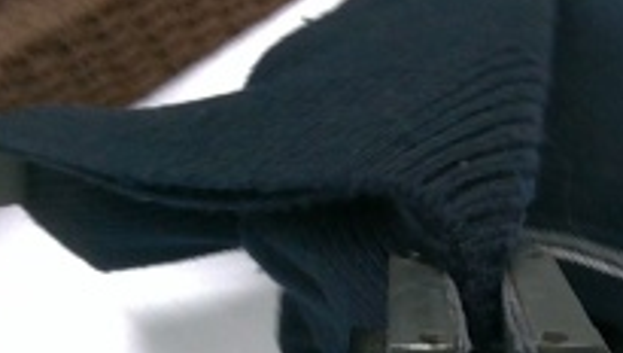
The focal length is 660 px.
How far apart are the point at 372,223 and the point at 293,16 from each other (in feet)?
1.27

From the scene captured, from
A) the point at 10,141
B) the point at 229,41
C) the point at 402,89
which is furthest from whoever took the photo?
the point at 229,41

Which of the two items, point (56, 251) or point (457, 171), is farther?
point (56, 251)

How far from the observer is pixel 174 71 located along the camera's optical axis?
0.45 m

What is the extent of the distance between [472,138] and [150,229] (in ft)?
0.44

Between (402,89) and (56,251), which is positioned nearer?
(402,89)

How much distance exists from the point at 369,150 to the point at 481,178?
2.4 cm

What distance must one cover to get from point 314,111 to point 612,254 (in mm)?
80

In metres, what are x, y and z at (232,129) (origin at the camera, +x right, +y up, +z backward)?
(-0.017, 0.011, -0.159)

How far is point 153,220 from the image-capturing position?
211mm

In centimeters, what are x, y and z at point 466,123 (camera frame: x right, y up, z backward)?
(2.6, 0.9, -10.9)

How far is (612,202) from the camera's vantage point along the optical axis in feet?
0.51

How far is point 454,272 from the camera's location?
0.09 m

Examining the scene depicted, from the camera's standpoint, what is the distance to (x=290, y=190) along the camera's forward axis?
12.2 cm

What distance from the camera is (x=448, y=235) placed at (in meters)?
0.10

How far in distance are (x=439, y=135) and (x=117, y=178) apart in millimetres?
94

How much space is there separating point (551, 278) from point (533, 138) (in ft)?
0.08

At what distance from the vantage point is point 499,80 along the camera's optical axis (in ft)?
0.39

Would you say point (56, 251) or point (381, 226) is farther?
point (56, 251)

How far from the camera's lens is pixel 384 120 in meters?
0.12

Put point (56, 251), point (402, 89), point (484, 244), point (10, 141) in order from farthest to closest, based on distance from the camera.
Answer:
point (56, 251)
point (10, 141)
point (402, 89)
point (484, 244)

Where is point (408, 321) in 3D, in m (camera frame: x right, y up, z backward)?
(0.012, -0.018, -0.079)

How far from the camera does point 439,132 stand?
0.11m
